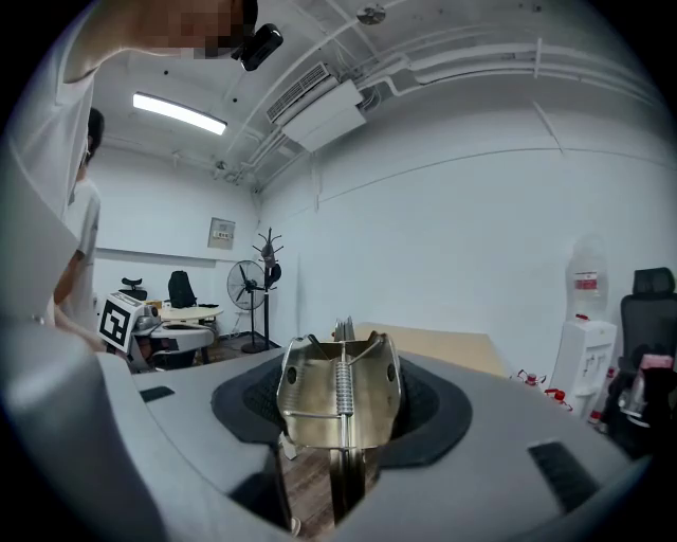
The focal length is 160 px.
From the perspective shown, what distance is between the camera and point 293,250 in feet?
7.587

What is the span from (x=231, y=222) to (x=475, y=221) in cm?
376.2

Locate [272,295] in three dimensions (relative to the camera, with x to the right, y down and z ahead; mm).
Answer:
(-1156, 456, 2624)

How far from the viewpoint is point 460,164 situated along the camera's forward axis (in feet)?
3.301

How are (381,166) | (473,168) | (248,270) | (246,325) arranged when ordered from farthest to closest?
1. (246,325)
2. (248,270)
3. (381,166)
4. (473,168)

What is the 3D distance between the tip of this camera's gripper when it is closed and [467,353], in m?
0.946

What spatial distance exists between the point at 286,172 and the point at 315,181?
3.360 feet

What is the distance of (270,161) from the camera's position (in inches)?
97.03

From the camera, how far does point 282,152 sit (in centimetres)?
228.3

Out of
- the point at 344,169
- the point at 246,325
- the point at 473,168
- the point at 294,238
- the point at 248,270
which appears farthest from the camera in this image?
the point at 246,325

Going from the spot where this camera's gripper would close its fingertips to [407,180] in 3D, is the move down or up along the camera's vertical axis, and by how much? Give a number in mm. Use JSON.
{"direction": "up", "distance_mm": 878}

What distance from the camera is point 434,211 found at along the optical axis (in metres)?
1.157

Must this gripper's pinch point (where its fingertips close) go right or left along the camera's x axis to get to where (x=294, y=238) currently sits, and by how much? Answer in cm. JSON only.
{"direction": "left", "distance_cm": 66.1}

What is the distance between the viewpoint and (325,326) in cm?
181.2

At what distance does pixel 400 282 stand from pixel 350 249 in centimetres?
62.1

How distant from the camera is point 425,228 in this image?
1.199 m

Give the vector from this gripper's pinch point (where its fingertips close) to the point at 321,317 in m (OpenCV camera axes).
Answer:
(-0.213, 0.517, 1.757)

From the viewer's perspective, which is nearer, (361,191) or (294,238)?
(361,191)

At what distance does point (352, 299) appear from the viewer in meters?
1.602

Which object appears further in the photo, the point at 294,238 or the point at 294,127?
the point at 294,238

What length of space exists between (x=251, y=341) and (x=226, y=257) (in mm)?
1677

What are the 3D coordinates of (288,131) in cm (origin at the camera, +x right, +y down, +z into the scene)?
(-62.4, -168.1, 154.9)

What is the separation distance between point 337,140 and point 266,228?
2060 millimetres

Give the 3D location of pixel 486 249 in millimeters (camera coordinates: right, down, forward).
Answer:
(1048, -144, 904)

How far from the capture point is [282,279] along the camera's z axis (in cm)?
243.2

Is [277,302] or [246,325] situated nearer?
[277,302]

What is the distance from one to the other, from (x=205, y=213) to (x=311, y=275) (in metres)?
2.503
